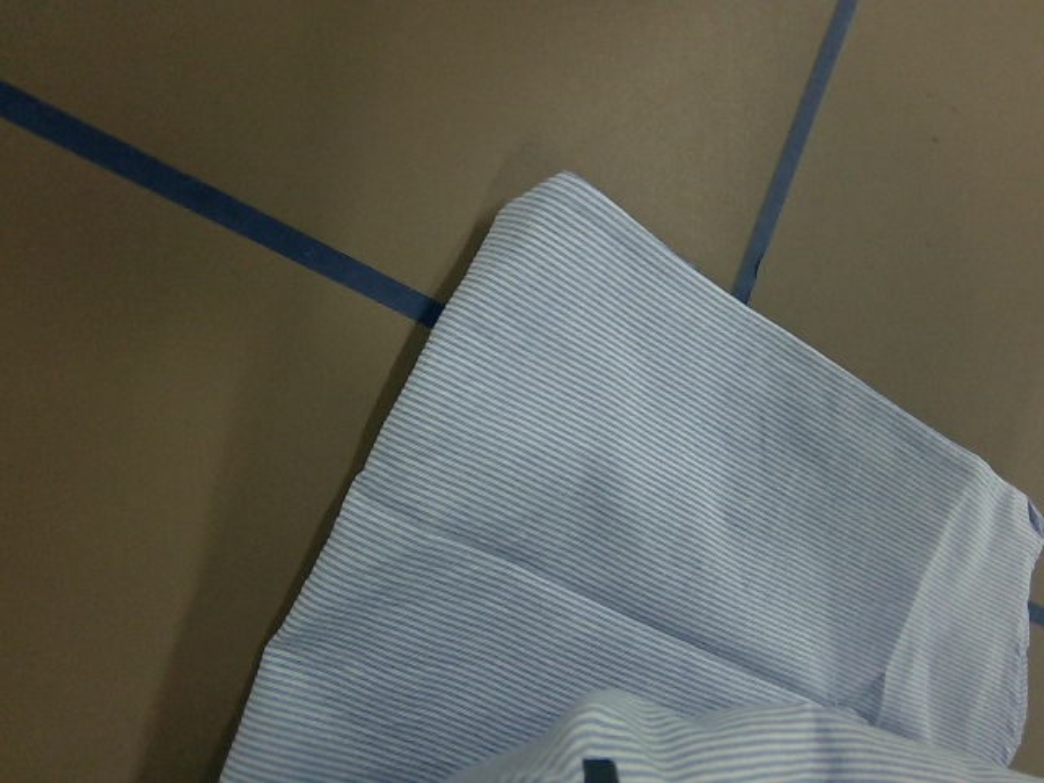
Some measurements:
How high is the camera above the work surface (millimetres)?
266 mm
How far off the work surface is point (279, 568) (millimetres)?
0 mm
